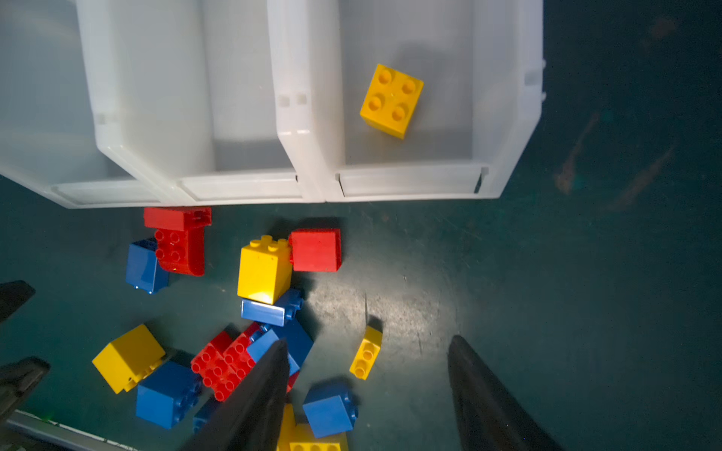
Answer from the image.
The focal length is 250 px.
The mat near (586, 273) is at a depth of 19.4 centimetres.
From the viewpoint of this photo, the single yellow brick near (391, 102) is 16.1 centimetres away.
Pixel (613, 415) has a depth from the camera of 20.2 centimetres.
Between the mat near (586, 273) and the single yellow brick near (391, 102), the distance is 19.1 centimetres.
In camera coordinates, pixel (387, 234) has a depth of 21.4 centimetres.
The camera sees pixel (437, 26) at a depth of 18.7 centimetres.
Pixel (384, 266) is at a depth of 21.8 centimetres.
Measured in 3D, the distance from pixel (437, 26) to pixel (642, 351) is 27.9 centimetres.
